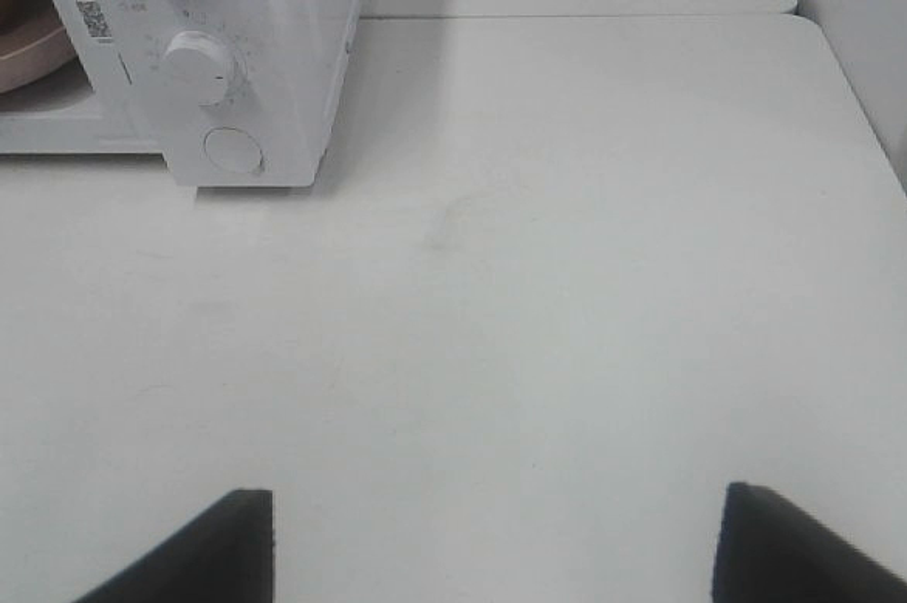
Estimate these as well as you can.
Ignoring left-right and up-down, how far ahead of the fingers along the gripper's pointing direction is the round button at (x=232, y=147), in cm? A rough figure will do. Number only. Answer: 38
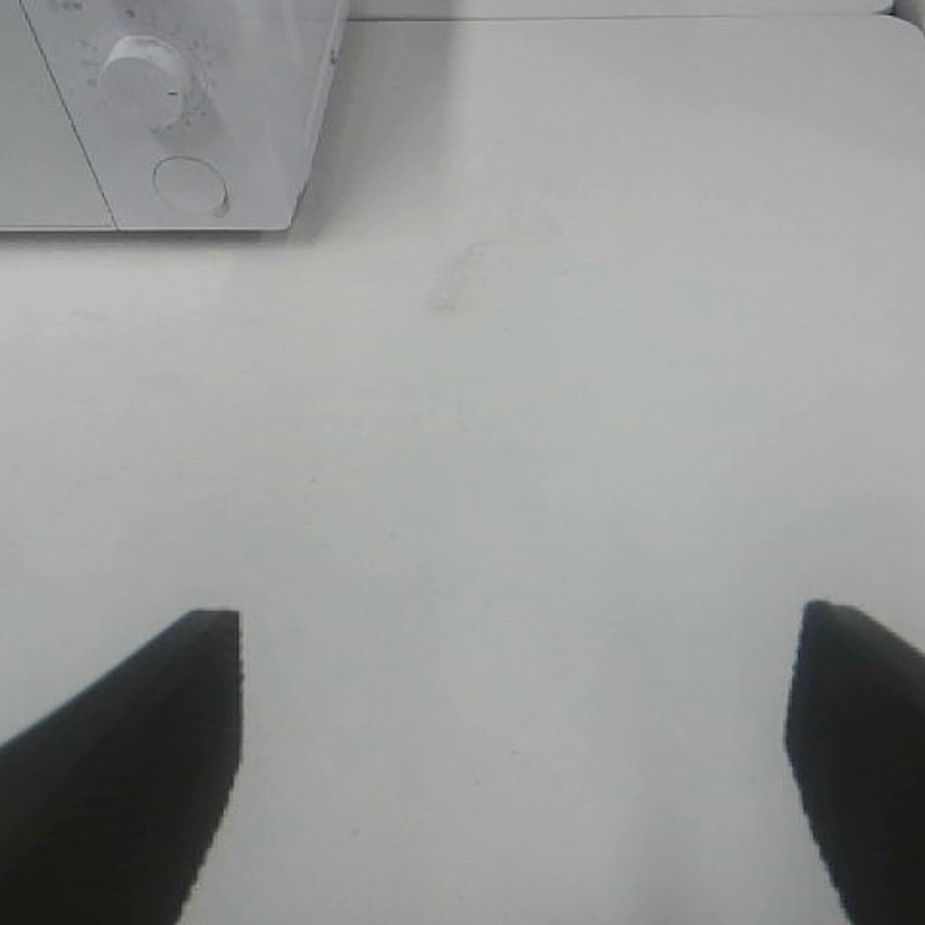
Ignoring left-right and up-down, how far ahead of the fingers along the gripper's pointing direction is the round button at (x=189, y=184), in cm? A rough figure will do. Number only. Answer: 38
